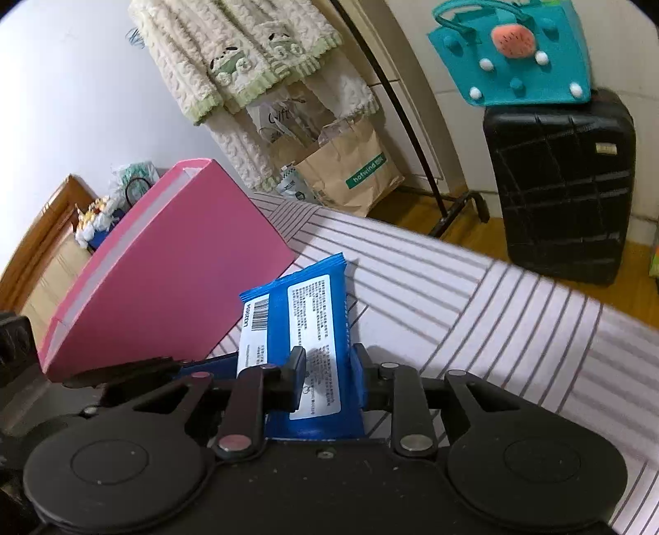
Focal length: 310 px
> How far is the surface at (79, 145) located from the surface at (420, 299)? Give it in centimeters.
153.5 centimetres
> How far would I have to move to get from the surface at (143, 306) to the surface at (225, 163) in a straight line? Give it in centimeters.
140.4 centimetres
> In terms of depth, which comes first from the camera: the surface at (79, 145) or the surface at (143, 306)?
the surface at (143, 306)
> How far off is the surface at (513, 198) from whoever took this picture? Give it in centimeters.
58.6 centimetres
